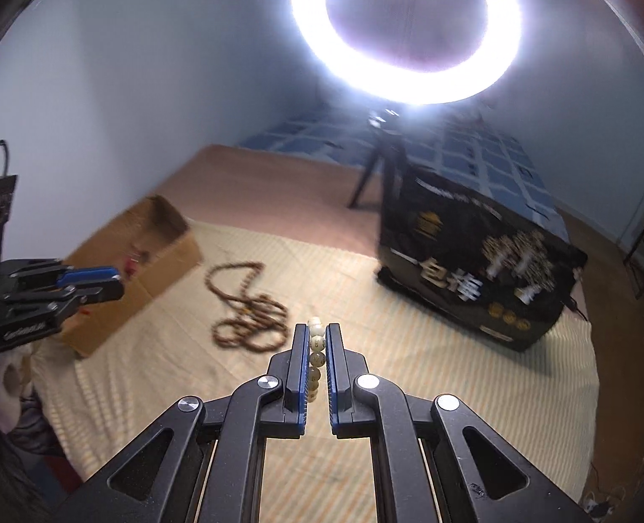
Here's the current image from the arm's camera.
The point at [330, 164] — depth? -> 56.3 centimeters
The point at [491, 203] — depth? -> 21.0 centimeters
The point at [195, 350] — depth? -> 26.1 centimeters
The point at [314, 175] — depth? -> 52.8 centimeters
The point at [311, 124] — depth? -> 85.5 centimeters
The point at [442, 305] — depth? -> 27.6 centimeters
